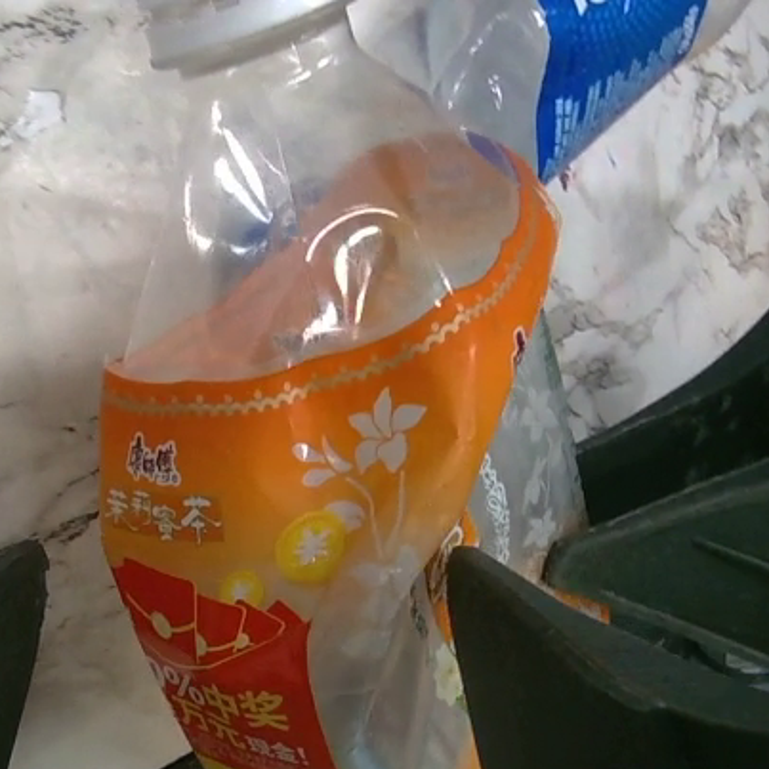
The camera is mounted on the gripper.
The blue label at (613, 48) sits 176mm from the gripper's fingertips.
